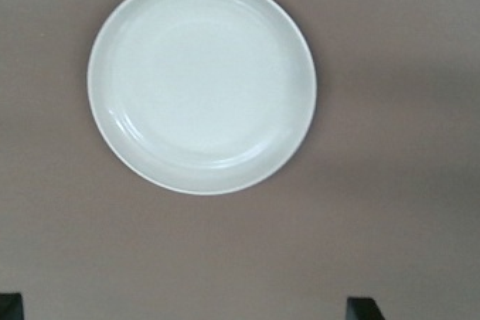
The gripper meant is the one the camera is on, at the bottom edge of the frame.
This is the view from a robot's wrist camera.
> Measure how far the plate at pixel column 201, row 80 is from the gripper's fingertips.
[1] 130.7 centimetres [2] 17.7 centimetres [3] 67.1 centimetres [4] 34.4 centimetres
4
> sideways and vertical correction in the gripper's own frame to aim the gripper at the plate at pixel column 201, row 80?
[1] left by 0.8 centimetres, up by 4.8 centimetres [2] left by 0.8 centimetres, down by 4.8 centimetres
1
